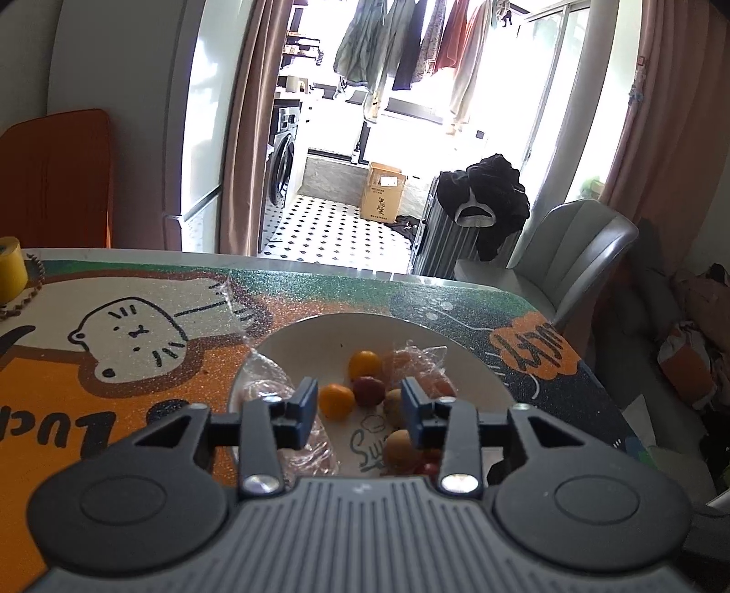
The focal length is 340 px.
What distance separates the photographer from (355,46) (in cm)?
165.2

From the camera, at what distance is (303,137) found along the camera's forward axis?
2.174 meters

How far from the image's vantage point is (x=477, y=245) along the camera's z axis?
1.453 metres

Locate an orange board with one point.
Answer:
[59,177]

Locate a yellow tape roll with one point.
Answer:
(12, 268)

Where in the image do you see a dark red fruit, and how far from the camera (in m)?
(368, 390), 0.235 m

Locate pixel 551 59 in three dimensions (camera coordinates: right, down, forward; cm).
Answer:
(104.3, -133.2, 126.0)

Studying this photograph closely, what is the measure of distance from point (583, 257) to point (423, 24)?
1731mm

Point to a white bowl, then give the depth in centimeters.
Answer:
[301,338], 25.2 centimeters

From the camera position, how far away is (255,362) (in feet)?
0.689

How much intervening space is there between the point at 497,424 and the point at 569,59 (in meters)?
1.921

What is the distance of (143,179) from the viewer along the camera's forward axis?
2.289ft

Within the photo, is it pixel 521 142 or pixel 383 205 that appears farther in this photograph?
pixel 383 205

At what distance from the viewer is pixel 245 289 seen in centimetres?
34.2

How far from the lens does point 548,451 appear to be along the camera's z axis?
65 mm

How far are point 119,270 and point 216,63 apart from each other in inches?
28.43

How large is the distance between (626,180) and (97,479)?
159.7 cm

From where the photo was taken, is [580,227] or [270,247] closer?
[580,227]

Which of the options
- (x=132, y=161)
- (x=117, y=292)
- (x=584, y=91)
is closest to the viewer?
(x=117, y=292)

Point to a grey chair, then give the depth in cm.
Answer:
(575, 255), 111.1 cm

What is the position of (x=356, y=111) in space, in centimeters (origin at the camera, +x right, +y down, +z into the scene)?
(-3.0, -155.4, 241.1)

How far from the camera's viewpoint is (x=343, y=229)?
7.871ft
